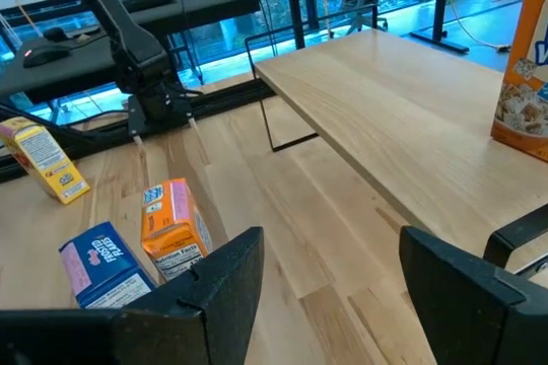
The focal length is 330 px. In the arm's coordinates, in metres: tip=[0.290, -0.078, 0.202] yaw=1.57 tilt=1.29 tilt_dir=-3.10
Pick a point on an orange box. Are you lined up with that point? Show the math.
Orange box: at (175, 236)
Spot straight below the gripper: below the picture
Gap right in the picture ≈ -0.127 m
Gap up in the picture ≈ 0.104 m
Picture right, in the arm's axes = (cos(yaw), sin(yaw)) = (cos(1.57), sin(1.57)) = (0.001, 1.000)
Picture up, in the arm's axes = (-sin(yaw), cos(yaw)) = (-1.000, 0.001)
Move = gap right × picture right + gap up × picture up = -0.127 × (0.001, 1.000) + 0.104 × (-1.000, 0.001) = (-0.104, -0.127) m
Goal = tip + move = (0.290, -0.078) + (-0.104, -0.127) = (0.186, -0.205) m
Length of the move = √((-0.104)² + (-0.127)²) = 0.164 m
Lined up (within 0.02 m)? 0.164 ≥ 0.02, so no
